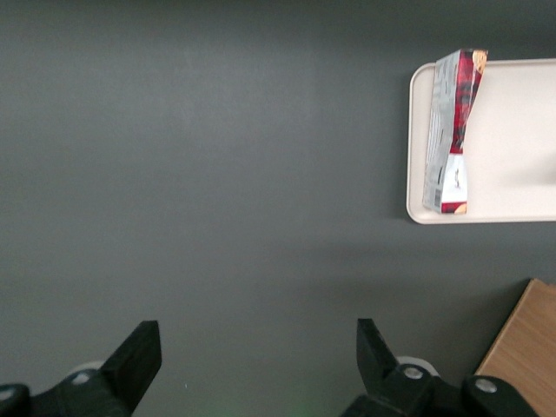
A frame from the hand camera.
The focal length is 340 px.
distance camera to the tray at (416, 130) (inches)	22.4
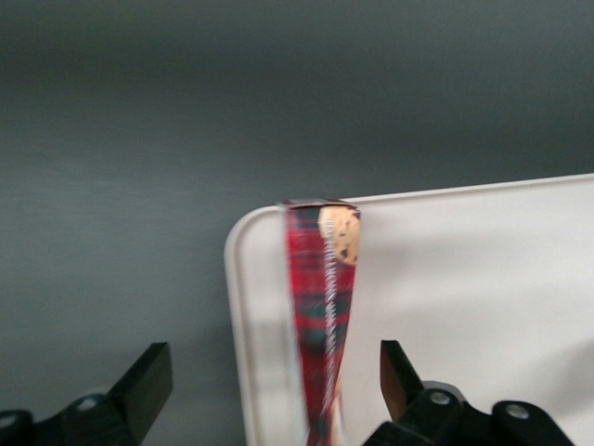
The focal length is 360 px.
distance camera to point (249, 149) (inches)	10.4
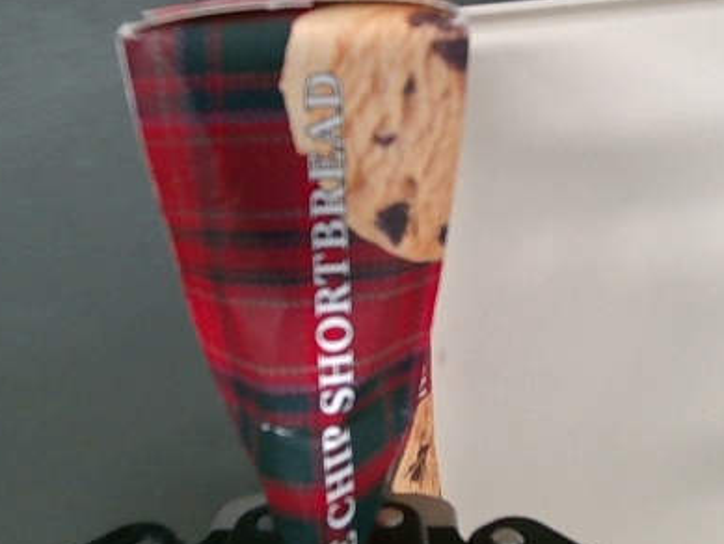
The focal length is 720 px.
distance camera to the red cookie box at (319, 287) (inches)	3.4
